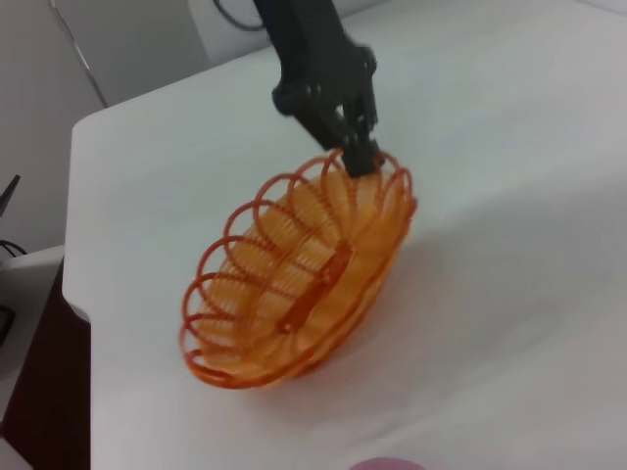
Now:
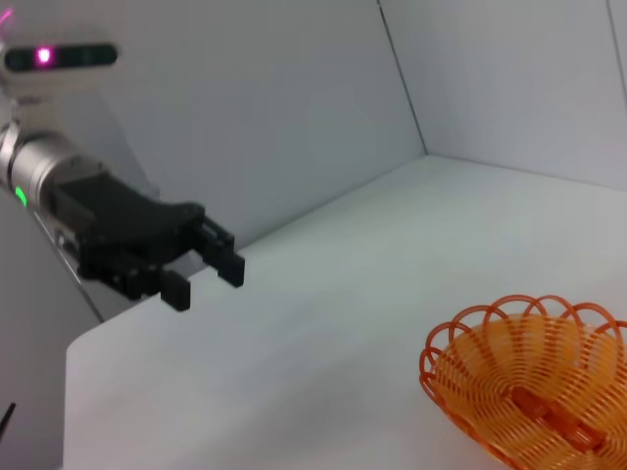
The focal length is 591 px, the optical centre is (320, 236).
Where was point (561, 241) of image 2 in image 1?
[603, 73]
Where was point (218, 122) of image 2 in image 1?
out of view
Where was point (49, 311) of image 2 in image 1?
[55, 94]
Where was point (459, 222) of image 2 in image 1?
[498, 45]
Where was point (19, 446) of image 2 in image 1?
[24, 222]
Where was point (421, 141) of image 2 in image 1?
out of view
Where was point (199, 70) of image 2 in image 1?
out of view
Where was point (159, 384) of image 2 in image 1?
[166, 169]
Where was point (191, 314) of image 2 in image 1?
[202, 108]
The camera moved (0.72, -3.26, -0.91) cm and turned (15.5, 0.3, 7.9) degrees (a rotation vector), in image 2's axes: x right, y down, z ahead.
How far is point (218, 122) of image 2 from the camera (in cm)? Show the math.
Same point in image 1: out of view, so can't triangulate
Depth ≈ 80.2 cm
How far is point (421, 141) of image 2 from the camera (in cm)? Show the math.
Same point in image 1: out of view, so can't triangulate
Depth ≈ 90.8 cm
